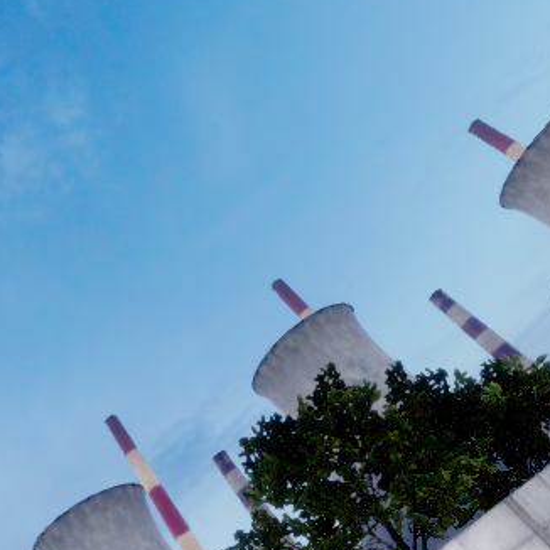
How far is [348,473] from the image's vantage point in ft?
54.4

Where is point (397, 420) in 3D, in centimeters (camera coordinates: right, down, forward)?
(342, 434, 1590)

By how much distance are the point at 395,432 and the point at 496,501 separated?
5.96 meters

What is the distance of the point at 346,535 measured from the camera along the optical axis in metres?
18.4

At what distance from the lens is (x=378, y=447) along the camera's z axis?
16.3m

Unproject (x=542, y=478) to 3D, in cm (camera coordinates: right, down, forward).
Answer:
(636, 508, 1378)

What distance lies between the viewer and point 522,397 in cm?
2040

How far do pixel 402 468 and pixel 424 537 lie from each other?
2.95m

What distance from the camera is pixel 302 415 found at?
17381 mm

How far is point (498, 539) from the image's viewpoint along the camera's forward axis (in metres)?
13.3

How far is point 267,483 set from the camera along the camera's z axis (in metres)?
18.1

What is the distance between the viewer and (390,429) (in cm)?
1630

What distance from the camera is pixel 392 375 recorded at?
820 inches

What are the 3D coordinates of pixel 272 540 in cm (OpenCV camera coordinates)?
(-8, 875, 1675)
